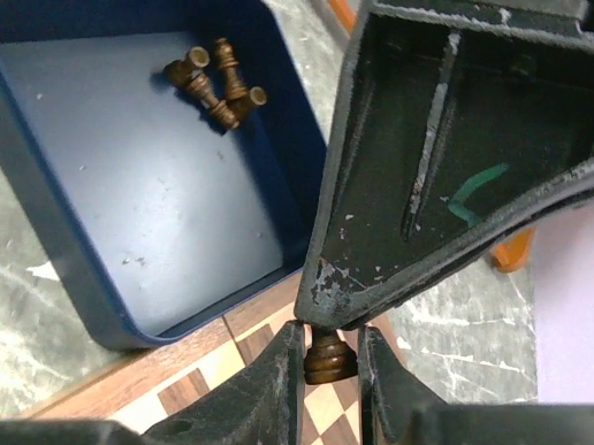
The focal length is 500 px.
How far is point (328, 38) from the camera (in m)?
0.469
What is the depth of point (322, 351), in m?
0.138
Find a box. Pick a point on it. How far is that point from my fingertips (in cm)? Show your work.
Where the fingertips would meet: pixel (335, 336), depth ≈ 14.9 cm
Box: pixel (135, 173), depth ≈ 31.4 cm
Ahead = object depth − fingertip depth = 31.4 − 14.9 = 16.5 cm
Right of the fingertips ≈ -13.3 cm
Down from the fingertips ≈ -8.2 cm
Total distance = √(ahead² + right² + down²) = √(16.5² + (-13.3)² + (-8.2)²) = 22.7 cm
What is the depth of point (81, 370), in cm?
27.8
